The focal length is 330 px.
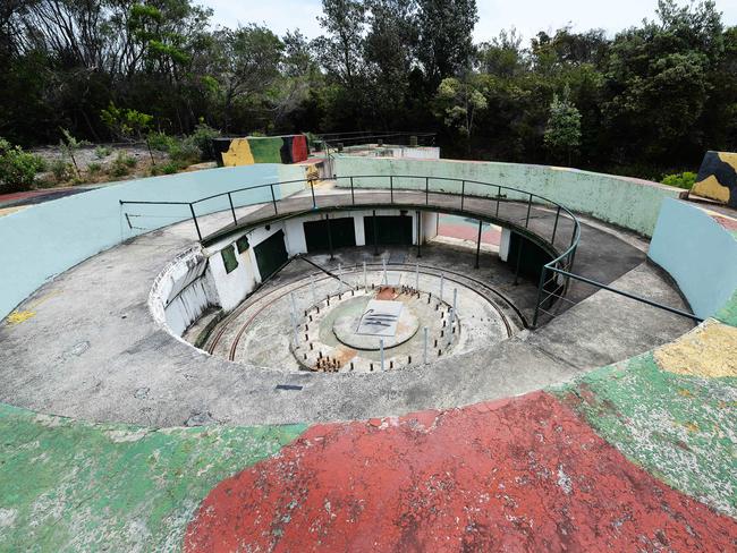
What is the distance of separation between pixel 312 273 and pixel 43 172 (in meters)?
12.5

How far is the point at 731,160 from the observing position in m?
7.86

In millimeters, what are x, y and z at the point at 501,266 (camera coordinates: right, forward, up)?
(5447, 13344, 394)

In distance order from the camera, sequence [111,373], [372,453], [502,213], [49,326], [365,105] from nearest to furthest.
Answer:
[372,453] → [111,373] → [49,326] → [502,213] → [365,105]

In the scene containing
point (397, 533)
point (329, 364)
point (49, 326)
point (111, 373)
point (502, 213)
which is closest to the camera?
point (397, 533)

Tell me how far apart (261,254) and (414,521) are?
41.8 feet

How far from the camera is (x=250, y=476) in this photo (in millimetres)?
2299

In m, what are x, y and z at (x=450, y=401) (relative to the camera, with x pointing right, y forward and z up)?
(0.94, 3.73, -1.43)

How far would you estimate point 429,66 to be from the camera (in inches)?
1216

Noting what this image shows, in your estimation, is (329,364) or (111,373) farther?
(329,364)

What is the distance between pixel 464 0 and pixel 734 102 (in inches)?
821

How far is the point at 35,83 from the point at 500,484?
31.0 m

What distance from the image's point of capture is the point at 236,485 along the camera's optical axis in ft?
7.38

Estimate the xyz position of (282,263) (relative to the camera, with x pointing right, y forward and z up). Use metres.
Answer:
(-3.90, 14.86, 0.59)

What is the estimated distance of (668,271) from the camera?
23.8 feet

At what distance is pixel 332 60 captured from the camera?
2988 centimetres

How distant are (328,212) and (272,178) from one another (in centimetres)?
351

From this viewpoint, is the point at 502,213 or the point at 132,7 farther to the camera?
the point at 132,7

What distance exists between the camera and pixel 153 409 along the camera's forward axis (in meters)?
3.98

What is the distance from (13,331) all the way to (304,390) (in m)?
5.98

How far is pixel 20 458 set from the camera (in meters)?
2.60

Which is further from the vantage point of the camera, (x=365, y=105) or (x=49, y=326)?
(x=365, y=105)

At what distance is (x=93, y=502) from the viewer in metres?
2.22
